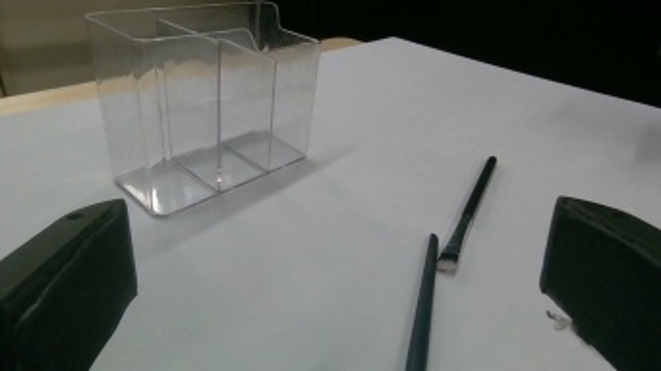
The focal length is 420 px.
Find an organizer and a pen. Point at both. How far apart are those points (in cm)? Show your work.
Organizer: pixel (205, 74), depth: about 21.6 cm
Pen: pixel (420, 337), depth: about 17.9 cm
Difference across the image: about 15.8 cm
Depth difference = 21.6 - 17.9 = 3.7 cm
Total distance = sqrt(difference across the image^2 + depth difference^2) = sqrt(15.8^2 + 3.7^2) = 16.2 cm
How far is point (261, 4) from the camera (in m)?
0.29
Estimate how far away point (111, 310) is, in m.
0.08
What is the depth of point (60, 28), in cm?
135.0
